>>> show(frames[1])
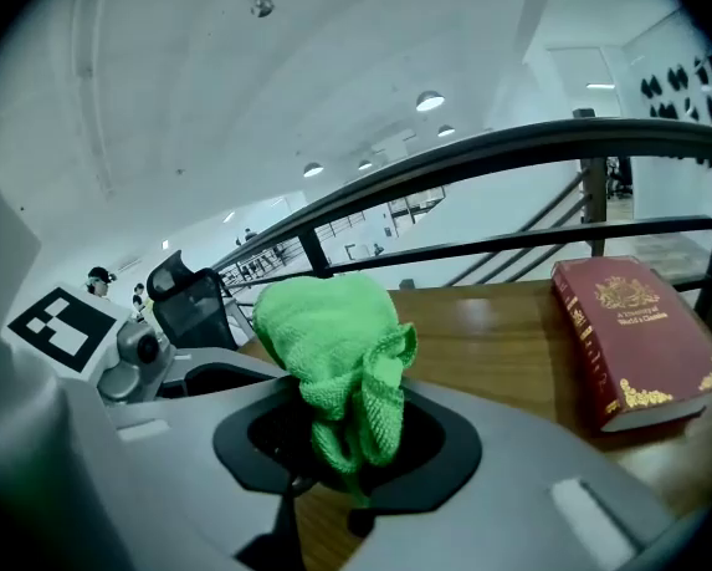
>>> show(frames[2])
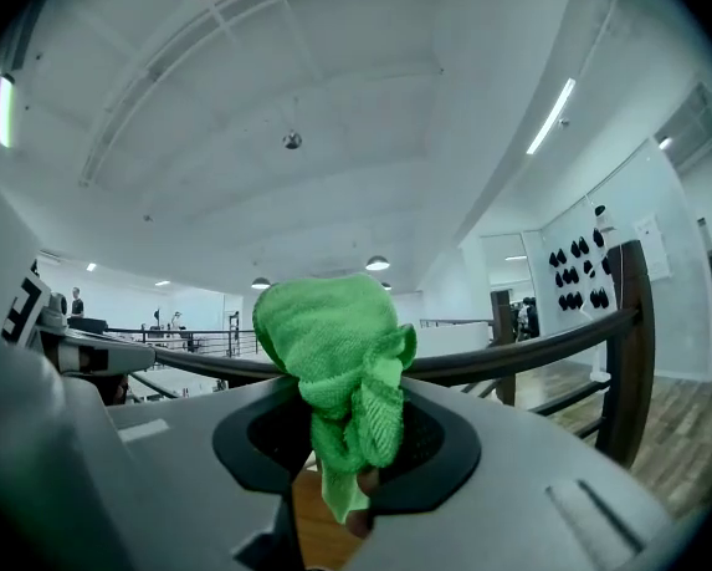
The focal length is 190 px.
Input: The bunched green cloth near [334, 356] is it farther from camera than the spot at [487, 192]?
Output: No.
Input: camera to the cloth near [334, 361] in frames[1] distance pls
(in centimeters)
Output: 7.7cm.
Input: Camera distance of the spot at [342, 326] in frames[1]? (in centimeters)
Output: 8.4cm from the camera.
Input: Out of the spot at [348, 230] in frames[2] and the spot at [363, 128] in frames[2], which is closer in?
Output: The closer one is the spot at [363, 128] in frames[2].
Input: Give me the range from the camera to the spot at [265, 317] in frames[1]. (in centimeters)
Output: It's roughly 9.5cm from the lens.
